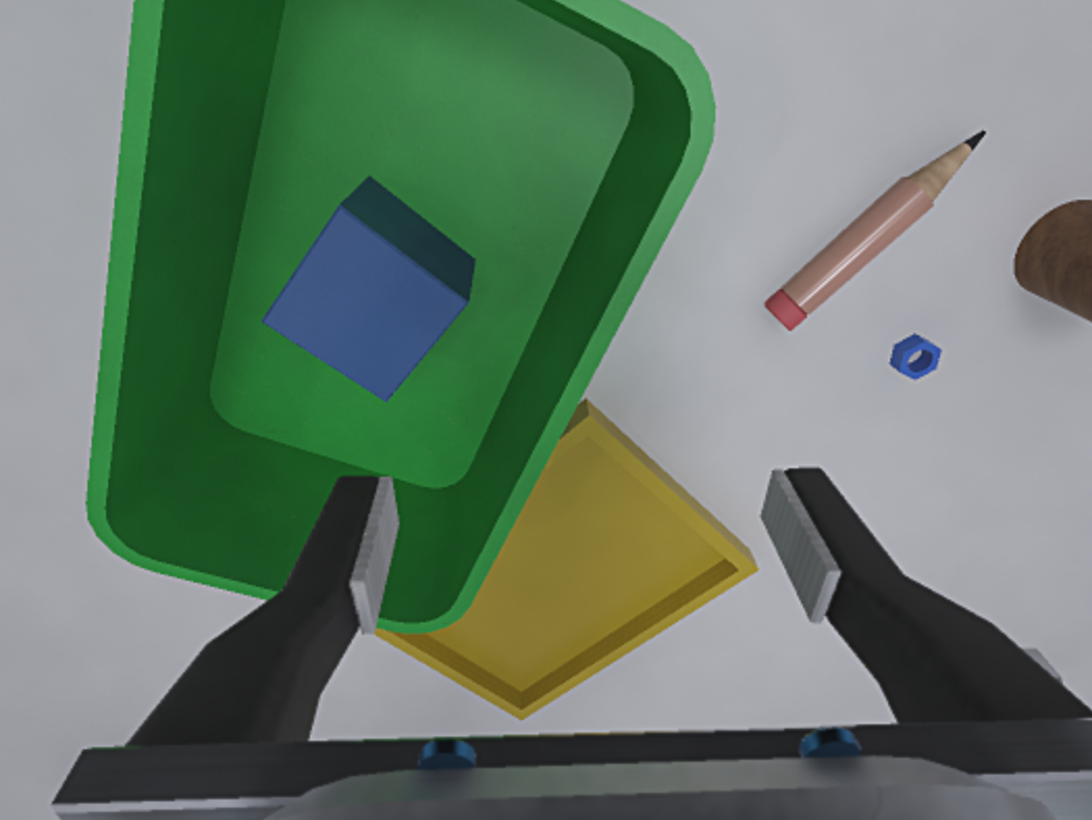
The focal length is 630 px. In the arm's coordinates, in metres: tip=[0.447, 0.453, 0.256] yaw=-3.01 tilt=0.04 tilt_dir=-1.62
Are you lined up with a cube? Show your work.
Cube: at (373, 290)
Going straight down, the gripper lands at: (542, 240)
Gap right in the picture ≈ -0.056 m
Gap up in the picture ≈ -0.002 m
Picture right, in the arm's axes = (cos(yaw), sin(yaw)) = (cos(-3.01), sin(-3.01)) = (-0.991, -0.131)
Picture up, in the arm's axes = (-sin(yaw), cos(yaw)) = (0.131, -0.991)
Move = gap right × picture right + gap up × picture up = -0.056 × (-0.991, -0.131) + (-0.002) × (0.131, -0.991) = (0.055, 0.009) m
Target = tip + move = (0.447, 0.453) + (0.055, 0.009) = (0.502, 0.462) m
Length of the move = √(0.055² + 0.009²) = 0.056 m
Lined up (within 0.02 m)? 0.056 ≥ 0.02, so no
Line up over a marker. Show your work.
Marker: at (866, 238)
Going straight down, the gripper lands at: (542, 240)
Gap right in the picture ≈ 0.119 m
Gap up in the picture ≈ 0.003 m
Picture right, in the arm's axes = (cos(yaw), sin(yaw)) = (cos(-3.01), sin(-3.01)) = (-0.991, -0.131)
Picture up, in the arm's axes = (-sin(yaw), cos(yaw)) = (0.131, -0.991)
Move = gap right × picture right + gap up × picture up = 0.119 × (-0.991, -0.131) + 0.003 × (0.131, -0.991) = (-0.118, -0.019) m
Target = tip + move = (0.447, 0.453) + (-0.118, -0.019) = (0.329, 0.434) m
Length of the move = √((-0.118)² + (-0.019)²) = 0.120 m
Lined up to begin with (within 0.02 m)? 0.120 ≥ 0.02, so no
